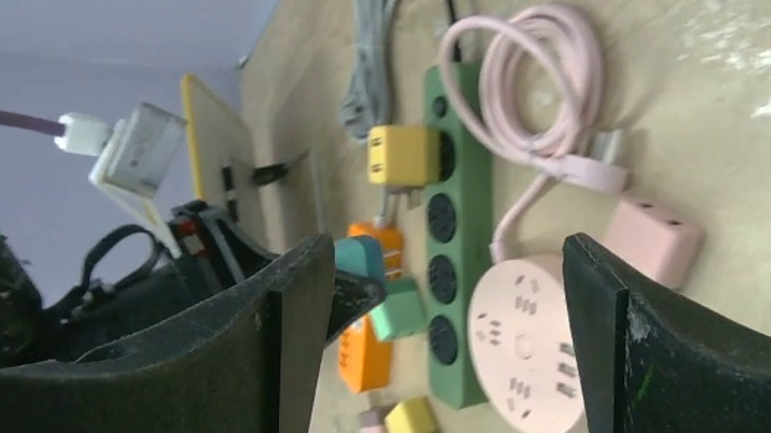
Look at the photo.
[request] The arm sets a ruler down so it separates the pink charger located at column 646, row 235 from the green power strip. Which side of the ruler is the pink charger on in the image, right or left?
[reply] right
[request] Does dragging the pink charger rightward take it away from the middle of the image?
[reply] yes
